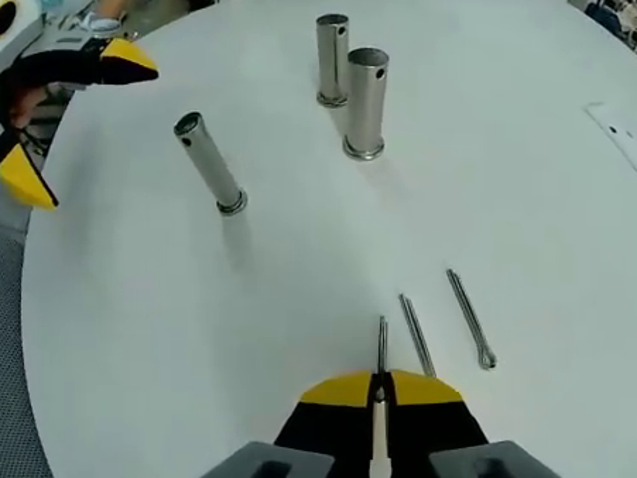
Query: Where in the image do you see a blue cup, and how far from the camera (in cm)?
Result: not in this picture
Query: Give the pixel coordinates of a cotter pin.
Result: (382, 344)
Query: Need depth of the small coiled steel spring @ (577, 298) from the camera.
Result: small coiled steel spring not visible
